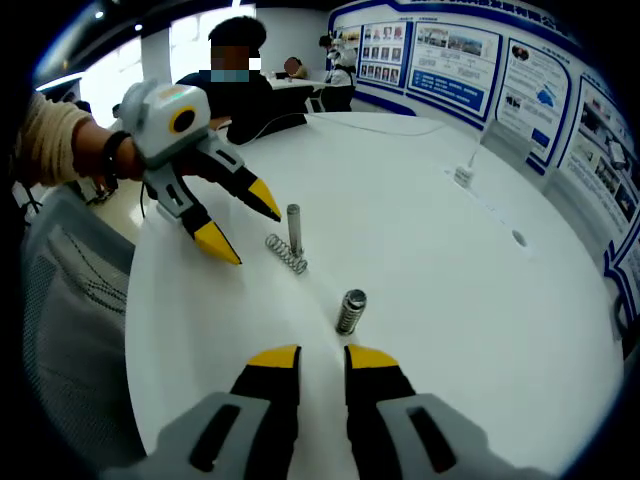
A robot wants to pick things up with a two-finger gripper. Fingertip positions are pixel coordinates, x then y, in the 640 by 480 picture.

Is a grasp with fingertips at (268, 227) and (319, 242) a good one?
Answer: Yes

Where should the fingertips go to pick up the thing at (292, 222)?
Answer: [[279, 250], [303, 215]]

